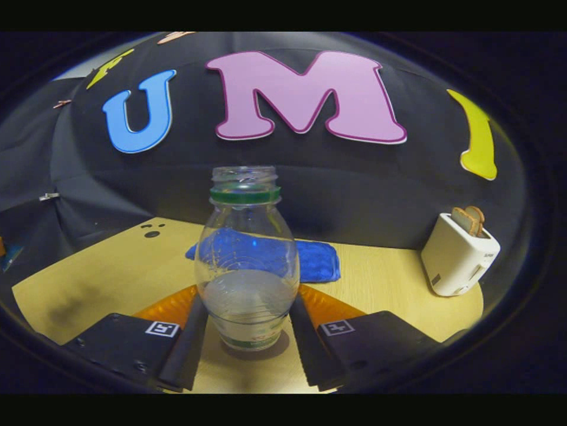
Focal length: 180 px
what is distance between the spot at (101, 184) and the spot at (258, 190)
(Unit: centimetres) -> 69.0 centimetres
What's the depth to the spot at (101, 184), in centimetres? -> 36.4 centimetres
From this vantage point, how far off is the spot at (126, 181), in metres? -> 0.414 metres
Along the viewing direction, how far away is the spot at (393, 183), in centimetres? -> 32.2 centimetres
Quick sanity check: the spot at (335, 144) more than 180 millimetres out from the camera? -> yes
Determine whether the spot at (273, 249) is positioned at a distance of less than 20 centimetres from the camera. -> yes
